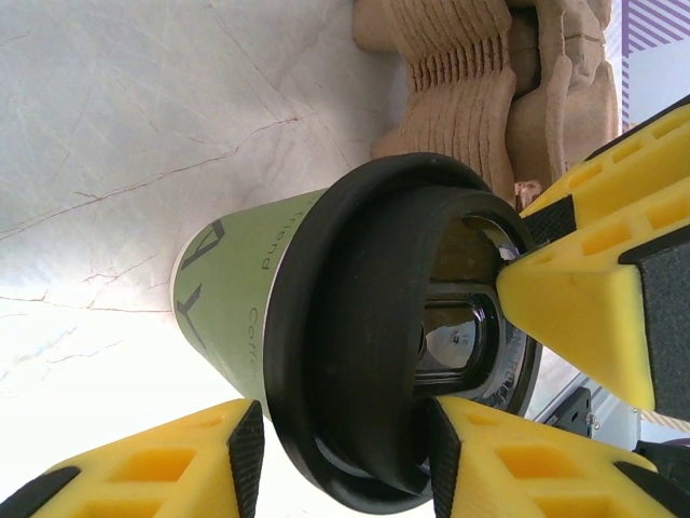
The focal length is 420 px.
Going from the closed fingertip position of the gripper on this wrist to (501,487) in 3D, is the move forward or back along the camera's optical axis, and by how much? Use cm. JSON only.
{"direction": "back", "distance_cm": 3.6}

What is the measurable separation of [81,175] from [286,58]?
0.11m

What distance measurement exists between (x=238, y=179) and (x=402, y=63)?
132 millimetres

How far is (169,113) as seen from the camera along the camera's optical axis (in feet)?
0.55

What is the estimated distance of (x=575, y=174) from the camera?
12.6 cm

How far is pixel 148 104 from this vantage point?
6.34 inches

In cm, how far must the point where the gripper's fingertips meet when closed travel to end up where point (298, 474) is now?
15.0

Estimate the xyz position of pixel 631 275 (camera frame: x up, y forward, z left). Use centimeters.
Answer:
(-0.3, 7.6, -5.3)

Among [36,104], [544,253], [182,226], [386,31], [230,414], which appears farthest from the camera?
[386,31]

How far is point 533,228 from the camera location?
126 millimetres

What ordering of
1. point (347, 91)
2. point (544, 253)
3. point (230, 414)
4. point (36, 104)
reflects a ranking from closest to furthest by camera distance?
1. point (230, 414)
2. point (544, 253)
3. point (36, 104)
4. point (347, 91)

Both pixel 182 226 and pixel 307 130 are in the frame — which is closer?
pixel 182 226

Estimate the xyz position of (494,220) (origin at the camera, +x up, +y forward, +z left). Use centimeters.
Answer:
(1.0, 10.4, -3.8)

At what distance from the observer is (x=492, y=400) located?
11.8 centimetres

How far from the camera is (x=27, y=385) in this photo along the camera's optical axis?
0.14 meters

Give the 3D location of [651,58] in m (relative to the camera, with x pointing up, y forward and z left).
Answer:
(0.254, 0.529, -0.395)

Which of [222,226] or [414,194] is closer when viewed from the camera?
[414,194]

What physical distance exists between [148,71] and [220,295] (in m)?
0.10

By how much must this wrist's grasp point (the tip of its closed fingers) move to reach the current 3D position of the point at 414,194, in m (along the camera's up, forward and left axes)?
(0.050, 0.001, -0.016)

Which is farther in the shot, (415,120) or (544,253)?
(415,120)

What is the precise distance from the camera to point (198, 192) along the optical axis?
17.6cm

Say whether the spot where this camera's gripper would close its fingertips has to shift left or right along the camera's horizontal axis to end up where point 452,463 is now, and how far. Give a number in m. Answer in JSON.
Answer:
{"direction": "right", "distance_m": 0.019}

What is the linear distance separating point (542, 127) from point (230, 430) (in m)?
0.14

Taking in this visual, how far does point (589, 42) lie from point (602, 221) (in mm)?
115

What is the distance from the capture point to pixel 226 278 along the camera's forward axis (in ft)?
0.38

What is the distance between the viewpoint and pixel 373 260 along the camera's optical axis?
82mm

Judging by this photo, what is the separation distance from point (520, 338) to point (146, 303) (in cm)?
13.5
